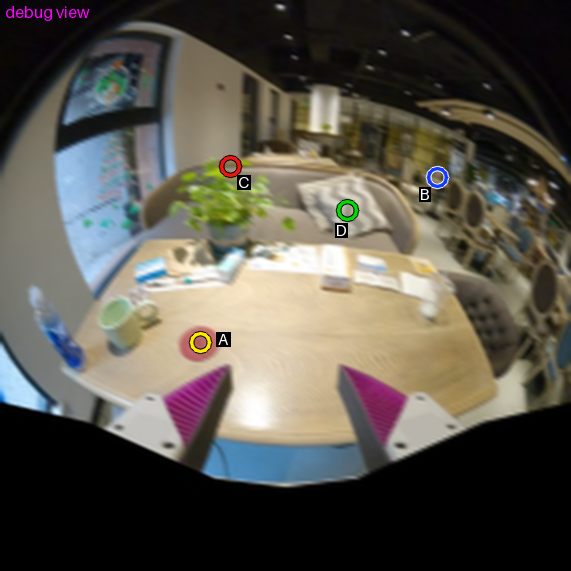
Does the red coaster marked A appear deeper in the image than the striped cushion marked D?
no
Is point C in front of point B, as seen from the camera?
yes
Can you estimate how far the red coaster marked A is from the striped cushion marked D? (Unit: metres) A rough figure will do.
about 1.19 m
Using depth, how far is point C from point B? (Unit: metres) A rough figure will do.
about 5.57 m
